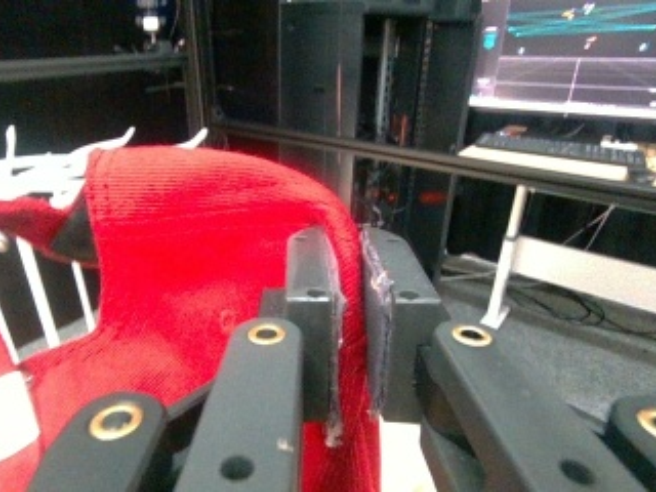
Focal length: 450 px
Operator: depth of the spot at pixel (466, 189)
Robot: Around 85.3 inches.
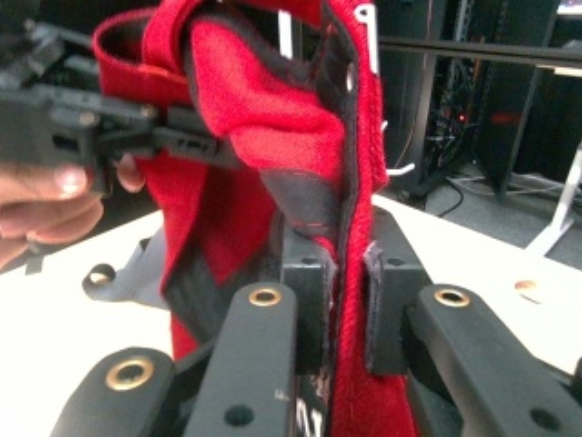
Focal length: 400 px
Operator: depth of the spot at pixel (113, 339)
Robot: Around 17.6 inches.
